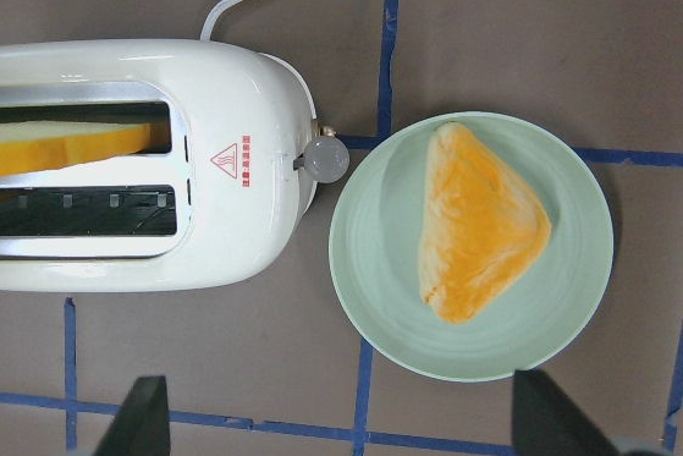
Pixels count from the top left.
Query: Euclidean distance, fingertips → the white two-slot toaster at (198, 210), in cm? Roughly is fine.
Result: 14 centimeters in a straight line.
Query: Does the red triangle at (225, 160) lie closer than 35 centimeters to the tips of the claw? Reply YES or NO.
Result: YES
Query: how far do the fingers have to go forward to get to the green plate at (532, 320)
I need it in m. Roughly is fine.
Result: Around 0.25 meters to go.
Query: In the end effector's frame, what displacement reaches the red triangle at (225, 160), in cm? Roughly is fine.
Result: Shift 5 centimeters left, 5 centimeters up and 12 centimeters forward.
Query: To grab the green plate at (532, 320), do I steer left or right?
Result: Going by the photo, right.
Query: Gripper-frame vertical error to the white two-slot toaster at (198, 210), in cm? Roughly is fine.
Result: Go 3 centimeters up.
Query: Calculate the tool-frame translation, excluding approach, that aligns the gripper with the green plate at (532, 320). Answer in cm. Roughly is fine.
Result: The sideways and vertical offset from the gripper's axis to the green plate at (532, 320) is 16 centimeters right and 8 centimeters down.
